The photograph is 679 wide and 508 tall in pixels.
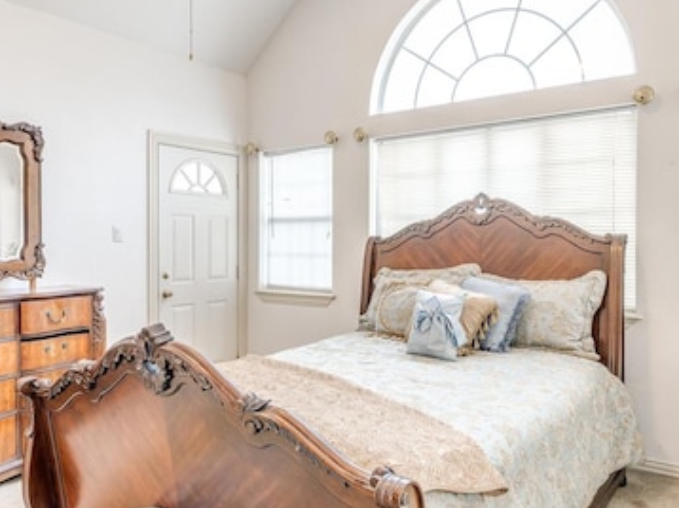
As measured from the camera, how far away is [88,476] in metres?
2.18

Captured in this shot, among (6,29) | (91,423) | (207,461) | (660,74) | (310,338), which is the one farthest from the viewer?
(310,338)

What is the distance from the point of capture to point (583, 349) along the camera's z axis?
9.36 feet

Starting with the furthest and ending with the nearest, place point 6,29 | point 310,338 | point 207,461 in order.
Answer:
point 310,338
point 6,29
point 207,461

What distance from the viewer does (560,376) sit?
2413 mm

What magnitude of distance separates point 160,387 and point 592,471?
1.76m

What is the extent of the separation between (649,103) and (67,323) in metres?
3.67

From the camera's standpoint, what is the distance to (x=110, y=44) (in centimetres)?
442

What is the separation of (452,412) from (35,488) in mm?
1662

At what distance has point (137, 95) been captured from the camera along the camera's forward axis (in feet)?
15.0

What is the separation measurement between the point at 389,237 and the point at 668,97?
197cm

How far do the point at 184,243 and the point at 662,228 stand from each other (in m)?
3.59

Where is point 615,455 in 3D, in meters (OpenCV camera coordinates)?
(1.36, 1.00, 2.56)

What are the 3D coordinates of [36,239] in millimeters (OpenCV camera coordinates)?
(-1928, -79, 3974)

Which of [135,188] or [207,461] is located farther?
[135,188]

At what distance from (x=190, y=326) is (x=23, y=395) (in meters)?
2.51

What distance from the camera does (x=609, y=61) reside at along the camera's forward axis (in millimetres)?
3270

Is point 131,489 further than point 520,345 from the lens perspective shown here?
No

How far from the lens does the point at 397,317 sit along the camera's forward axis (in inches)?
130

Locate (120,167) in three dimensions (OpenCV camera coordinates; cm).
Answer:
(-158, -63, 446)

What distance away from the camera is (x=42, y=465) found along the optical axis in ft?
7.66

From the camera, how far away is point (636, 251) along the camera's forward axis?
3053mm
